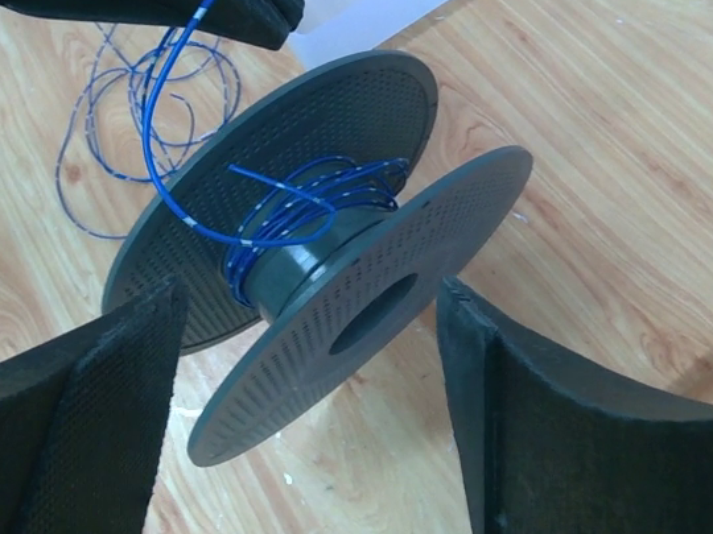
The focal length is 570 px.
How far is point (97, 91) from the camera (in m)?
0.46
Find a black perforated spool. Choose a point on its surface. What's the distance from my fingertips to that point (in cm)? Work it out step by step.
Where the fingertips would meet: pixel (312, 291), depth: about 14.9 cm
Black perforated spool: pixel (354, 306), depth: about 20.5 cm
Forward = object depth - fingertip depth = 20.5 - 14.9 = 5.6 cm
Right of the fingertips: about 1.3 cm
Down from the fingertips: about 1.3 cm
Distance = sqrt(forward^2 + right^2 + down^2) = sqrt(5.6^2 + 1.3^2 + 1.3^2) = 5.9 cm
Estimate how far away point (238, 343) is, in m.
0.38
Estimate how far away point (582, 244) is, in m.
0.36
